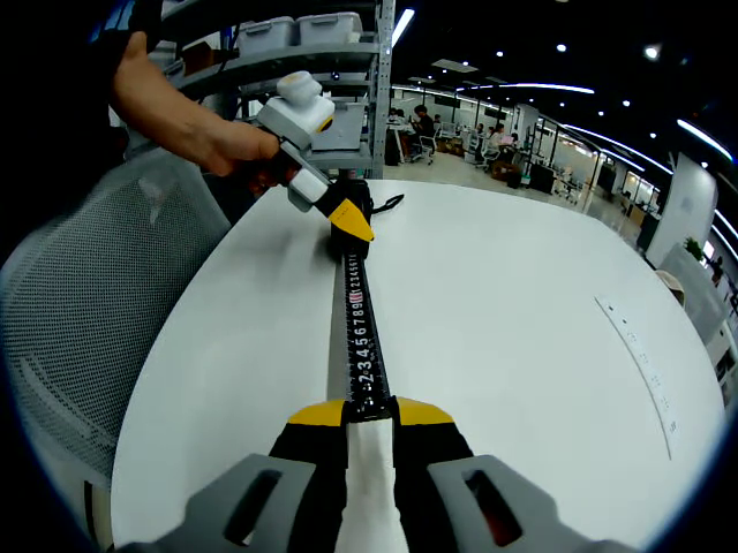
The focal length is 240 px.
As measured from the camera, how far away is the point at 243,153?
0.189 m

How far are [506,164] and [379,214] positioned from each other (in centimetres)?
476.1

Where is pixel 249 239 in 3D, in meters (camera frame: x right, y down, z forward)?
(-0.187, -0.069, 0.330)

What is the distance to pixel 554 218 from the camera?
517 mm

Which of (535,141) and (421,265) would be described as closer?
(421,265)

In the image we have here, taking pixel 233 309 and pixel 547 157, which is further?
pixel 547 157

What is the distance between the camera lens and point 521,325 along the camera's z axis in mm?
223

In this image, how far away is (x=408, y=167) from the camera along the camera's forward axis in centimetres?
382.1

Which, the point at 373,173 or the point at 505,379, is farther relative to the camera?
the point at 373,173

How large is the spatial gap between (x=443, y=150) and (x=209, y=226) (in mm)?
6004

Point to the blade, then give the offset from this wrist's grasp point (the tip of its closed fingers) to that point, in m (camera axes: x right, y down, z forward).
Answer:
(360, 333), offset (-0.012, -0.031, 0.026)

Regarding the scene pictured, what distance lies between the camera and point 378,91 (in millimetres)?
745

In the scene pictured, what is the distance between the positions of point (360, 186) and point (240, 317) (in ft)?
0.634

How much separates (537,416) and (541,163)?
580.7cm

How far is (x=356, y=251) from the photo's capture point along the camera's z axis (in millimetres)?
249

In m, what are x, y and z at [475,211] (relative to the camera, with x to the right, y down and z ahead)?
(0.211, -0.153, 0.458)

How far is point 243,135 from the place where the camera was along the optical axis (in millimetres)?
179

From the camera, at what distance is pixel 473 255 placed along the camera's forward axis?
321mm
